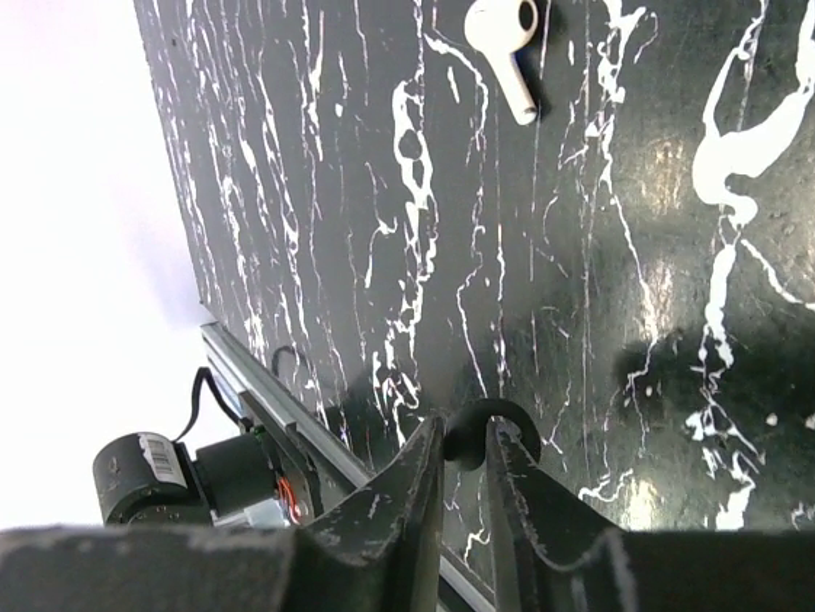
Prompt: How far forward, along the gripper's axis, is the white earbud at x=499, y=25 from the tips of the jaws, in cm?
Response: The white earbud at x=499, y=25 is 7.2 centimetres ahead.

